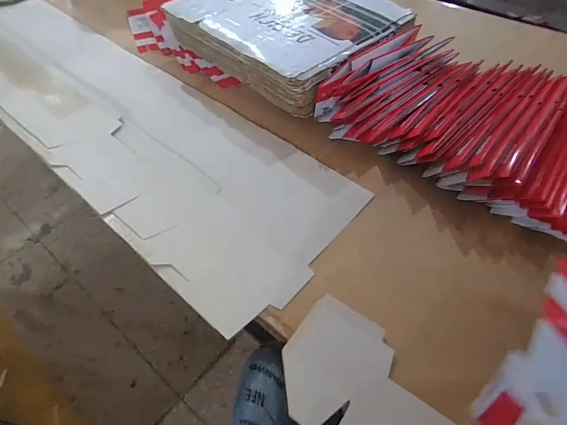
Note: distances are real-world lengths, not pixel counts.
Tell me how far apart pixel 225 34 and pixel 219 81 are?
0.508 ft

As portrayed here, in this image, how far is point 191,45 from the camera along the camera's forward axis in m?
0.943

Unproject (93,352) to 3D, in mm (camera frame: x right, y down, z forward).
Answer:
(-642, 478, 1249)

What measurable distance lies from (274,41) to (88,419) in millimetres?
1211

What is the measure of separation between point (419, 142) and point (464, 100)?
15.5cm

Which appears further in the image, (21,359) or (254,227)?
(21,359)

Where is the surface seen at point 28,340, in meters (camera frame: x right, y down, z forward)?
(-0.868, 0.439, 1.282)

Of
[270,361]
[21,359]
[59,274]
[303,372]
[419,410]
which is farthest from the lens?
[59,274]

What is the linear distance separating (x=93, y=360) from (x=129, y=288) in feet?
0.851

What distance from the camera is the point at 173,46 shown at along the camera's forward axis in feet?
3.549

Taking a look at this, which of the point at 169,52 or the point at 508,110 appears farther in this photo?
the point at 169,52

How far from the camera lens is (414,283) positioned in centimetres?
60.2

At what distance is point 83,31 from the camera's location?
1.158 meters

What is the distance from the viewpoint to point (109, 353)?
1.243 m

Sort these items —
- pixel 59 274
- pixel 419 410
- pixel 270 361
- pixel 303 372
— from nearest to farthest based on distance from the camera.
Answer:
pixel 419 410
pixel 303 372
pixel 270 361
pixel 59 274

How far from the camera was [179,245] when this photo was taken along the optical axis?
64.1 centimetres

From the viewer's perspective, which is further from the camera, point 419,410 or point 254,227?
point 254,227

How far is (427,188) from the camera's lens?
0.663 m

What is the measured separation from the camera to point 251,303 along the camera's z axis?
561mm

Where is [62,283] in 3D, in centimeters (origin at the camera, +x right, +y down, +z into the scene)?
(-82.4, 26.8, 139.6)

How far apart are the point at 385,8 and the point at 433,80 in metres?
0.259

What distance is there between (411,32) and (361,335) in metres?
0.723

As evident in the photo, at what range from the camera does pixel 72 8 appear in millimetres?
1285
